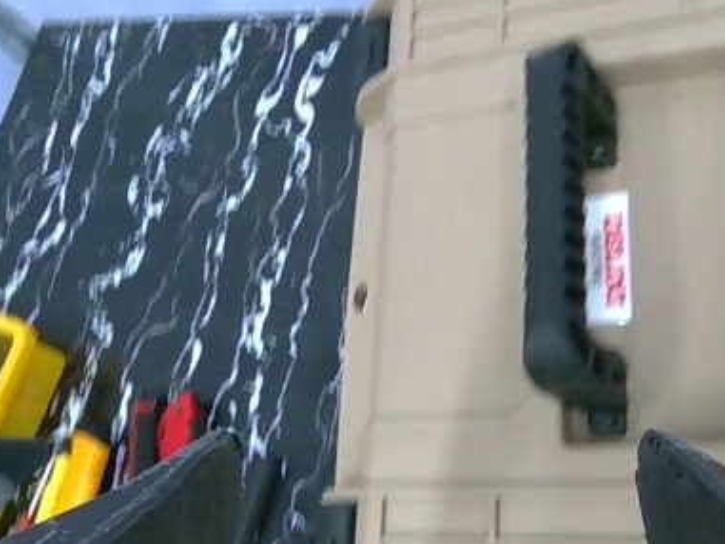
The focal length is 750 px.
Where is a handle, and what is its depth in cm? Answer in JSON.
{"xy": [571, 109], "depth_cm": 27.7}
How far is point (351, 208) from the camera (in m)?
0.614
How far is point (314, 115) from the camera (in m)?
0.656
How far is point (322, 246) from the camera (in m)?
0.612
